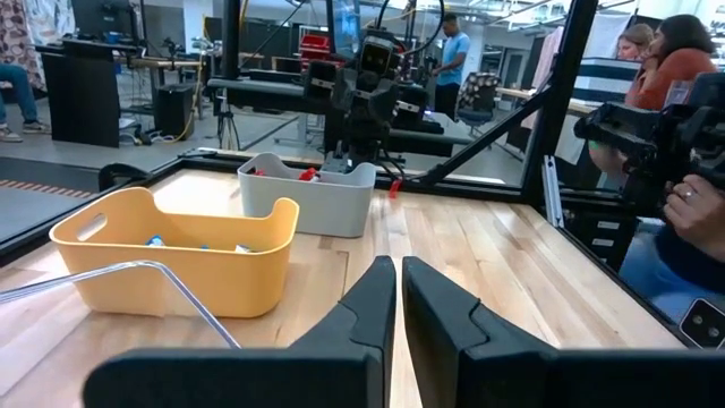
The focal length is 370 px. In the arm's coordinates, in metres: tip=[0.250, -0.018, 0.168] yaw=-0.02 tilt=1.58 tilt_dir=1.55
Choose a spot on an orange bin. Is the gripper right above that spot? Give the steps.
Orange bin: pixel (235, 279)
Going straight down, the gripper lands: below the image
Error right in the image ≈ -0.111 m
Error up in the image ≈ 0.183 m
Image right, in the arm's axes = (cos(yaw), sin(yaw)) = (cos(-0.02), sin(-0.02)) = (1.000, -0.020)
Image up, in the arm's axes = (-sin(yaw), cos(yaw)) = (0.020, 1.000)
Move = error right × image right + error up × image up = -0.111 × (1.000, -0.020) + 0.183 × (0.020, 1.000) = (-0.107, 0.185) m
New position = tip + move = (0.250, -0.018) + (-0.107, 0.185) = (0.143, 0.167) m
Distance to move = √((-0.107)² + 0.185²) = 0.214 m
Lined up (within 0.02 m)? 0.214 ≥ 0.02, so no
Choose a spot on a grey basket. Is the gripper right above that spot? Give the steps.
Grey basket: pixel (333, 200)
Going straight down, the gripper lands: below the image
Error right in the image ≈ -0.044 m
Error up in the image ≈ 0.384 m
Image right, in the arm's axes = (cos(yaw), sin(yaw)) = (cos(-0.02), sin(-0.02)) = (1.000, -0.020)
Image up, in the arm's axes = (-sin(yaw), cos(yaw)) = (0.020, 1.000)
Move = error right × image right + error up × image up = -0.044 × (1.000, -0.020) + 0.384 × (0.020, 1.000) = (-0.036, 0.385) m
New position = tip + move = (0.250, -0.018) + (-0.036, 0.385) = (0.214, 0.367) m
Distance to move = √((-0.036)² + 0.385²) = 0.387 m
Lined up (within 0.02 m)? 0.387 ≥ 0.02, so no
